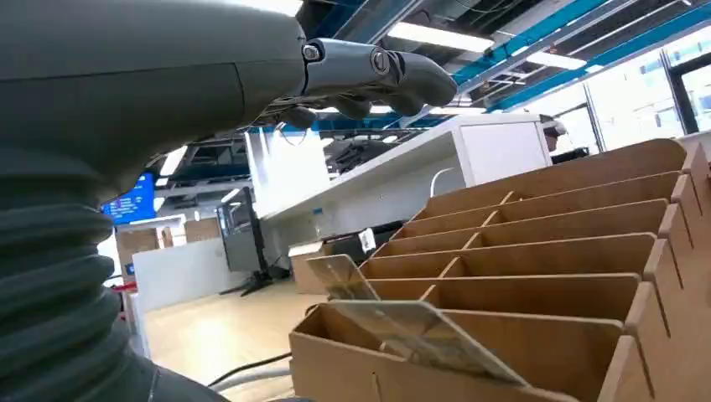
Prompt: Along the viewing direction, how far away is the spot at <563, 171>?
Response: Approximately 8.7 in.

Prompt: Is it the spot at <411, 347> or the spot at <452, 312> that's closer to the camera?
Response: The spot at <411, 347>.

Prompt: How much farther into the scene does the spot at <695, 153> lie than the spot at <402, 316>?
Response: Approximately 2.3 in.

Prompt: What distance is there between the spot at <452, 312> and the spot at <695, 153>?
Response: Approximately 5.4 in.

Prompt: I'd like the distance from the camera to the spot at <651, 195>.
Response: Approximately 6.6 in.

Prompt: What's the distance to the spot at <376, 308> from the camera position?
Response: Approximately 4.6 in.

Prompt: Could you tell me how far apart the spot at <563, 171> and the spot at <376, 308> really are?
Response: Approximately 6.6 in.

